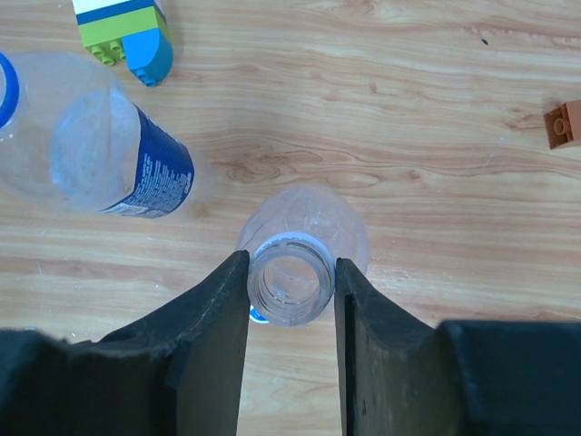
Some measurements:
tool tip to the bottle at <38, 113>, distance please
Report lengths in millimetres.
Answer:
105 millimeters
